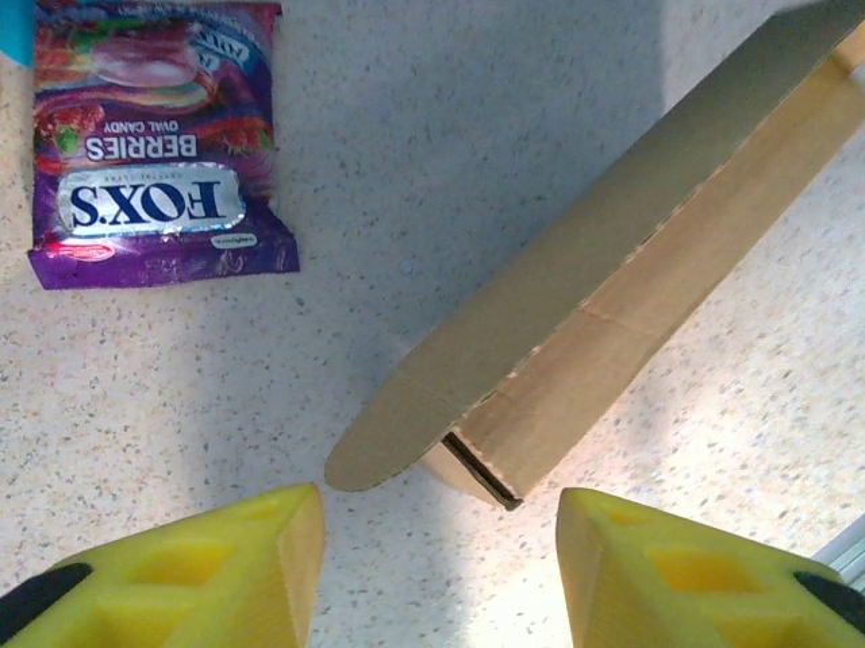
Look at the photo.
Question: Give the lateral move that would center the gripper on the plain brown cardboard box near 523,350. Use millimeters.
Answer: right 20mm

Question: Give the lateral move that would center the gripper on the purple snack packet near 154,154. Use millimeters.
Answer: left 145mm

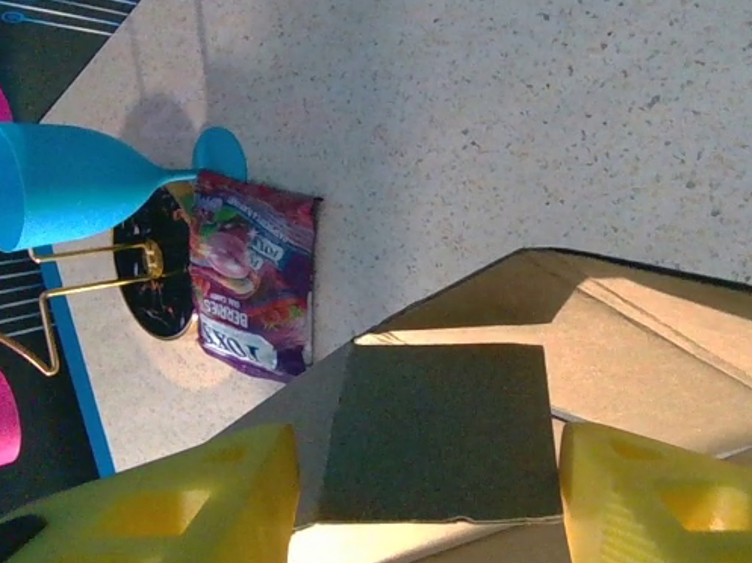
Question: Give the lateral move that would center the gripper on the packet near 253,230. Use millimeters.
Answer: left 123mm

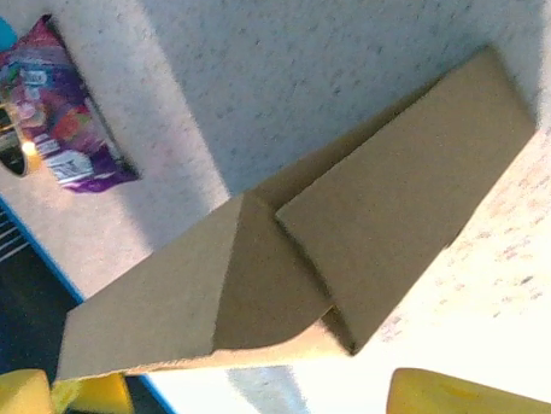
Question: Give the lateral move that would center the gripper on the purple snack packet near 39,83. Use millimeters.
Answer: left 151mm

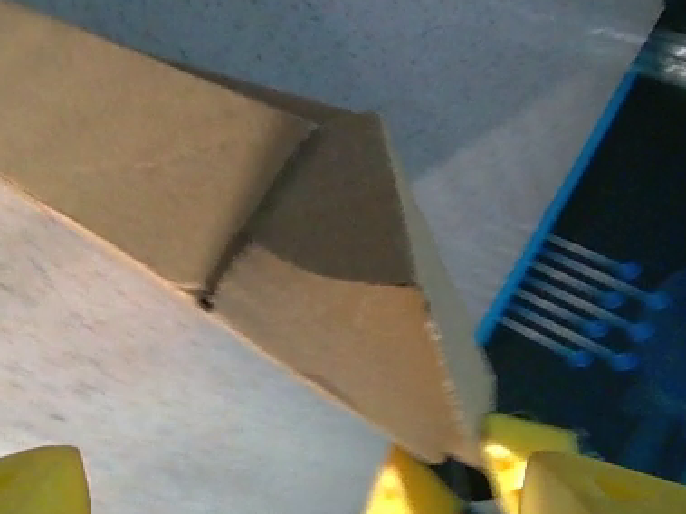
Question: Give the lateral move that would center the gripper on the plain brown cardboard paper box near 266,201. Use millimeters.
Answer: left 7mm

